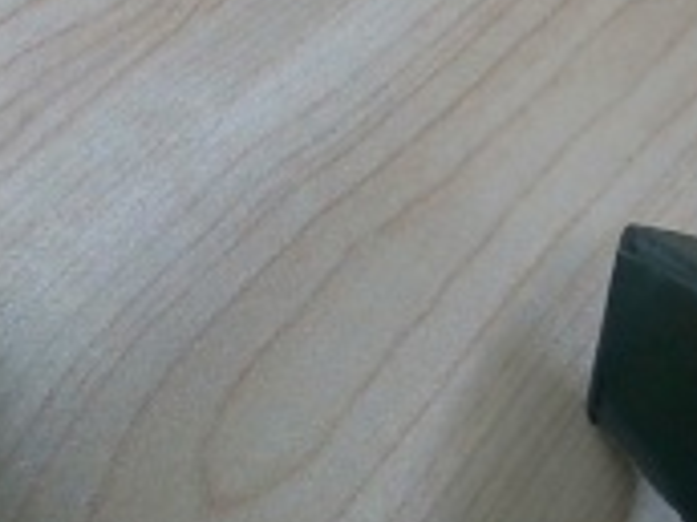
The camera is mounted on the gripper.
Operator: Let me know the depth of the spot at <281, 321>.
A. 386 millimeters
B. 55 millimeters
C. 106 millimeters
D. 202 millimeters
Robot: C
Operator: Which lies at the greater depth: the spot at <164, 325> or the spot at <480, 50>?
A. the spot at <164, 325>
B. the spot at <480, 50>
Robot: B
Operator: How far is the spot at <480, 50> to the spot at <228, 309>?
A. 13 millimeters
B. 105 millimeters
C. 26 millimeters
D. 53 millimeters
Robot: D
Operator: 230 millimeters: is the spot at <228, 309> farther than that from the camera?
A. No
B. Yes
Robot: A
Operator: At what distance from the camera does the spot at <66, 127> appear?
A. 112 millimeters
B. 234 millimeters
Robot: A
